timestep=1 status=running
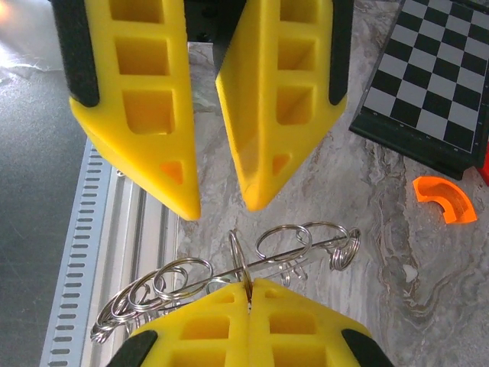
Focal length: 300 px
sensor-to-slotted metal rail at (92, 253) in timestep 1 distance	35.1 cm
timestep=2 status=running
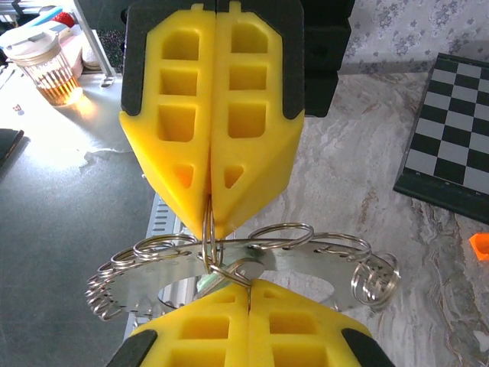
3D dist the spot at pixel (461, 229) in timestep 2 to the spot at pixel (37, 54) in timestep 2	75.3 cm
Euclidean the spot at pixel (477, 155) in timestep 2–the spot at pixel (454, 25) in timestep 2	34.8 cm
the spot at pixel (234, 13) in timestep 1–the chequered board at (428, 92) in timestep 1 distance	45.7 cm
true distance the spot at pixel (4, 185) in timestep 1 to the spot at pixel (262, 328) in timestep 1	43.7 cm
